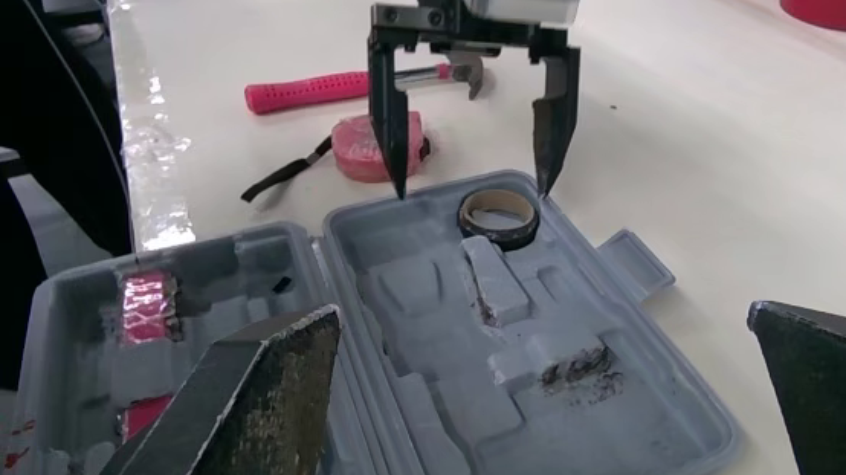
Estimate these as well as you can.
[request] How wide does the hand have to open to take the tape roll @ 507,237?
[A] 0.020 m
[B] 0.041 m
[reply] B
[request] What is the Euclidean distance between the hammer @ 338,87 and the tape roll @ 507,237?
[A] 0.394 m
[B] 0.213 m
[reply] B
